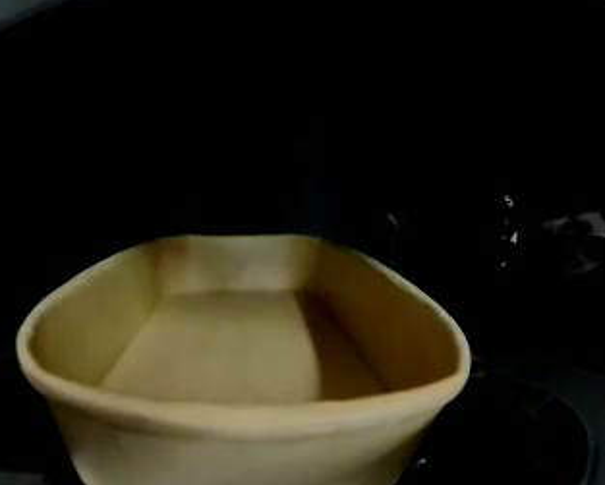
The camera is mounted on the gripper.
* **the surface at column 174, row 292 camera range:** 16 centimeters.
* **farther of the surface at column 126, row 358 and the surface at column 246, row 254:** The surface at column 246, row 254.
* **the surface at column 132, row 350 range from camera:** 12 centimeters.
